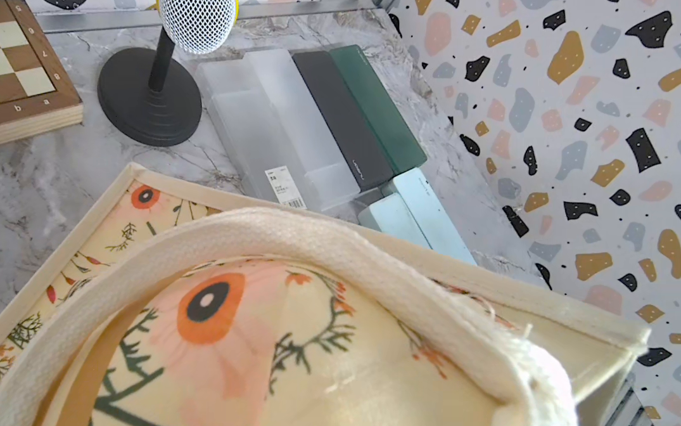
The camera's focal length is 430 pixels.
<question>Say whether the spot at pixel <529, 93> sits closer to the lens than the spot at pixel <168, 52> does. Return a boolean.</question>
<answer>false</answer>
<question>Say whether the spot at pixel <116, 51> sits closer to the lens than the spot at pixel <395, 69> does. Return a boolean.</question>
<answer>true</answer>
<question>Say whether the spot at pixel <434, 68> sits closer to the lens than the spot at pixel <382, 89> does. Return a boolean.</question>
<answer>false</answer>
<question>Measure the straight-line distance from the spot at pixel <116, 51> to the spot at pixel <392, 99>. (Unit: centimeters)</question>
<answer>Roughly 42 cm.</answer>
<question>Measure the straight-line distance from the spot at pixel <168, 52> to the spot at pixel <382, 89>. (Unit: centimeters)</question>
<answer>Roughly 34 cm in a straight line.</answer>
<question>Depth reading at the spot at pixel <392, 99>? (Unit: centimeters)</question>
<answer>I'd estimate 73 cm.</answer>
